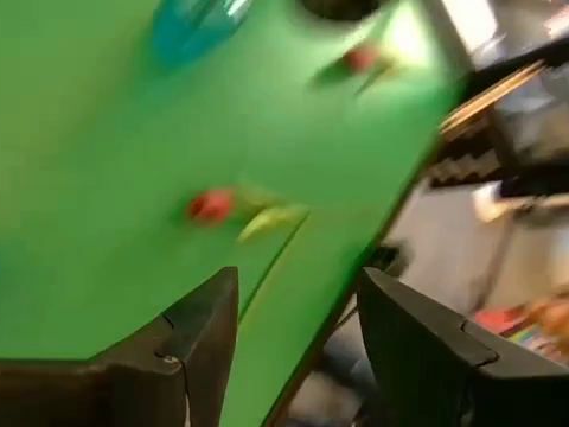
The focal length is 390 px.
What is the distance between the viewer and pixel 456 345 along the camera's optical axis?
0.214ft

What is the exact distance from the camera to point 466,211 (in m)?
2.408

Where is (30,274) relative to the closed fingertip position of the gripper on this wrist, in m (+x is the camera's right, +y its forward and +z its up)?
(-0.209, 0.186, -0.030)

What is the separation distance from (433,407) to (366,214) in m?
0.511

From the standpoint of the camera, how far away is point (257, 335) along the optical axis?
43.6 cm

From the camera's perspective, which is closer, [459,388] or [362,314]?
[459,388]

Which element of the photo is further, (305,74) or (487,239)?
(487,239)

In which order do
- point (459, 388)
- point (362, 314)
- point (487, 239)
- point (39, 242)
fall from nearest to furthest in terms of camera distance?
1. point (459, 388)
2. point (362, 314)
3. point (39, 242)
4. point (487, 239)

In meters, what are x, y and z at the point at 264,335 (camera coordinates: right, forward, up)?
(-0.024, 0.442, -0.140)

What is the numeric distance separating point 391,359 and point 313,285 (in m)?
0.427

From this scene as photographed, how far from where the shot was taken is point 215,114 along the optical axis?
415 millimetres

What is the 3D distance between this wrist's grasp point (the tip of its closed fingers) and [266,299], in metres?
0.346

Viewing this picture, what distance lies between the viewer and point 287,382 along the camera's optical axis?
0.460 meters

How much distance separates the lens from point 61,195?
0.314 metres

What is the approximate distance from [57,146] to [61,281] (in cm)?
11.6

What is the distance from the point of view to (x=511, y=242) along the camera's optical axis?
9.043ft

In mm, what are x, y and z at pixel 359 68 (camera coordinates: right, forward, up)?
(105, 558, 207)

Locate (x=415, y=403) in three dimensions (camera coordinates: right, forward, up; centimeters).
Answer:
(2.2, 6.5, -3.2)

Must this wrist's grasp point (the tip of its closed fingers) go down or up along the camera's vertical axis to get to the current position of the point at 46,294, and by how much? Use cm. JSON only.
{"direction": "down", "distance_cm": 4.8}

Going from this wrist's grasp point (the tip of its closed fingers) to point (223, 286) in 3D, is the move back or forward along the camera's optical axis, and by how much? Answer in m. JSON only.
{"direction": "back", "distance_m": 0.021}

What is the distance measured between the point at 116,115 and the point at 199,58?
115 mm

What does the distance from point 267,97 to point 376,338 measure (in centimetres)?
41.9

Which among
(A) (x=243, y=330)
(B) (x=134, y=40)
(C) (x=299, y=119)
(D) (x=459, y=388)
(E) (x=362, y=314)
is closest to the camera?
(D) (x=459, y=388)

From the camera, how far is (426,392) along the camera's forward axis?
0.062 metres

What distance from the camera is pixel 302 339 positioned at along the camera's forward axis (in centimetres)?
47.9

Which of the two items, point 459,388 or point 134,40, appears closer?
point 459,388

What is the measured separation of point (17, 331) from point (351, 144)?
17.66 inches
